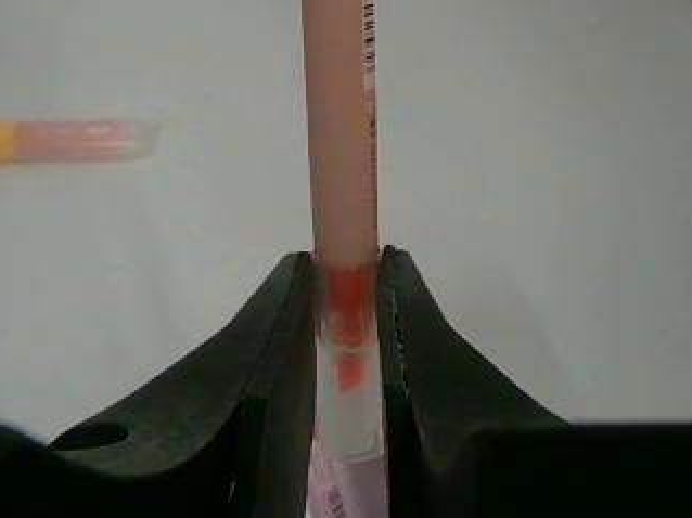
further back: the surface at [81, 76] or the surface at [178, 386]: The surface at [81, 76]
depth at the surface at [632, 222]: 16.8 inches
the surface at [280, 180] z distance from camera: 17.9 inches
estimated 3D distance, the surface at [81, 76] to the surface at [178, 386]: 17.8 inches
the surface at [447, 57] z-depth: 19.3 inches
depth reading for the surface at [387, 146]: 18.2 inches
